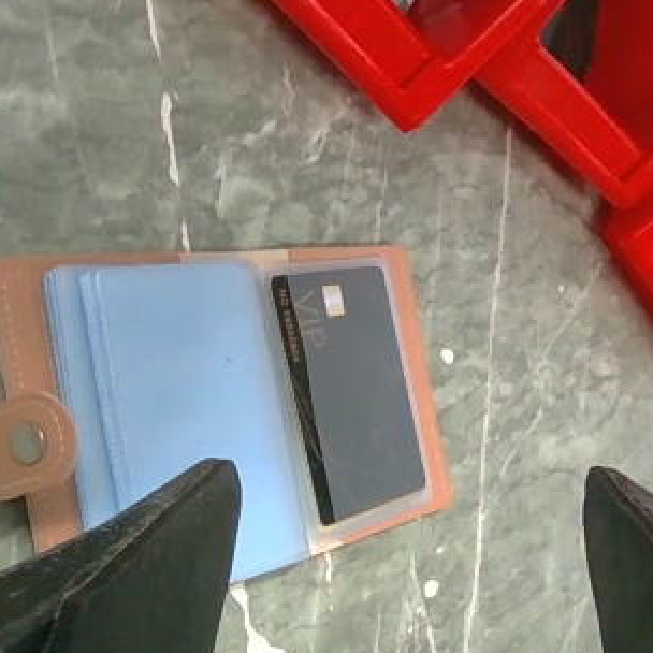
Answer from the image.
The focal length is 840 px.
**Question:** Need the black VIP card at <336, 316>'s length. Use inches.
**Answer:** 3.4 inches.

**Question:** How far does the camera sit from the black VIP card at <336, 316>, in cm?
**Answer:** That's 29.7 centimeters.

